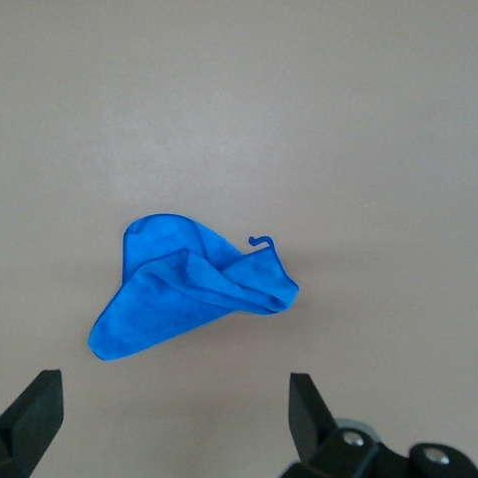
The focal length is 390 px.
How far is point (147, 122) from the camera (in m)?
0.544
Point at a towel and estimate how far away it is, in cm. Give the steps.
Position in the image: (185, 276)
Endpoints: (163, 213), (196, 327)
Size in the image = sqrt((196 - 163)^2 + (327 - 213)^2) = 119 px
Physical size ≈ 17.5 cm
Distance from the camera = focal length * physical size / size in the image = 390 * 17.5 / 119 = 57.4 cm
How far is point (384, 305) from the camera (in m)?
0.570
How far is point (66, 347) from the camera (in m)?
0.580
